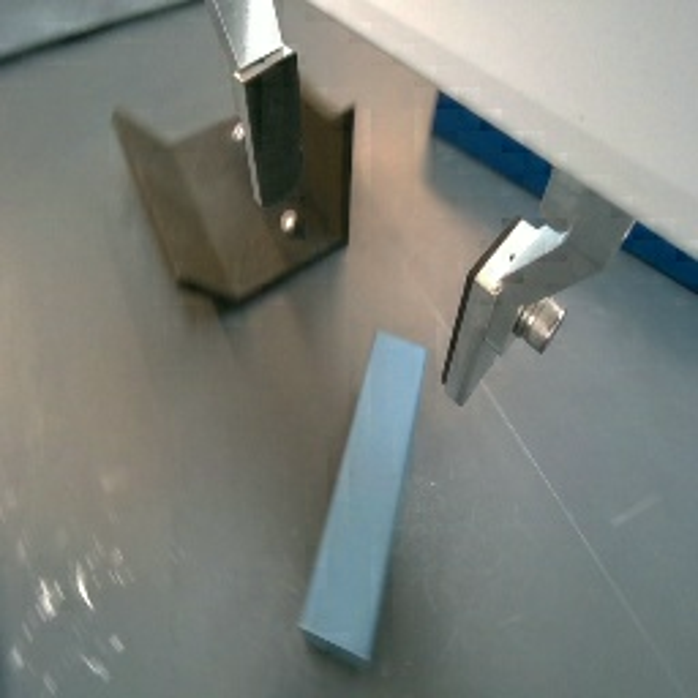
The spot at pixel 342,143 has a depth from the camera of 22.3 centimetres.
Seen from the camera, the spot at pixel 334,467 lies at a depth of 21.4 centimetres.
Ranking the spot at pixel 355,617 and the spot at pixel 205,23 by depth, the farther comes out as the spot at pixel 205,23.
